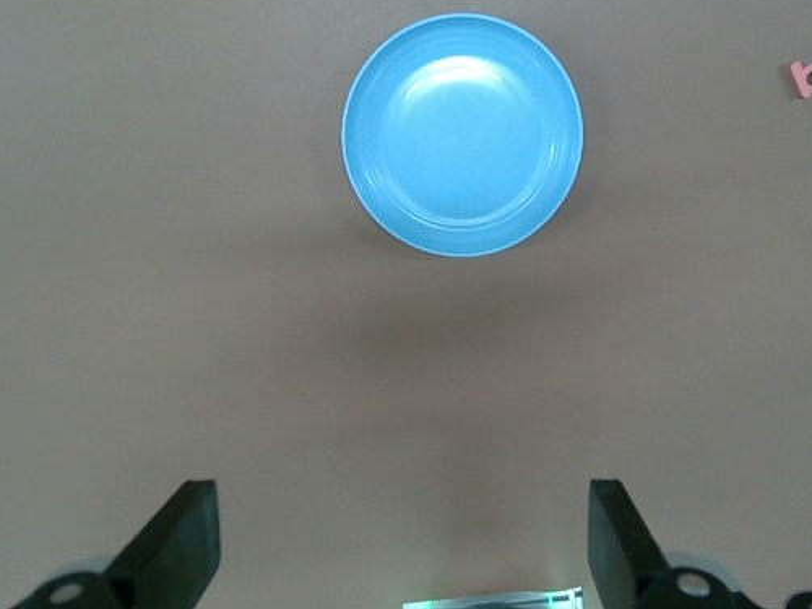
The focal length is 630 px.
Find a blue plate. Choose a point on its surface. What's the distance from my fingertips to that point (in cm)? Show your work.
Where the fingertips would meet: at (405, 493), depth ~ 16.4 cm
Blue plate: at (463, 130), depth ~ 53.1 cm
Ahead = object depth - fingertip depth = 53.1 - 16.4 = 36.7 cm
Right of the fingertips ~ 2.6 cm
Down from the fingertips ~ -16.7 cm
Distance = sqrt(ahead**2 + right**2 + down**2) = sqrt(36.7**2 + 2.6**2 + (-16.7)**2) = 40.4 cm
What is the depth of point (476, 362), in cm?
59.4
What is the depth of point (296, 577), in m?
0.66
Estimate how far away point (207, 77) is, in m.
0.52
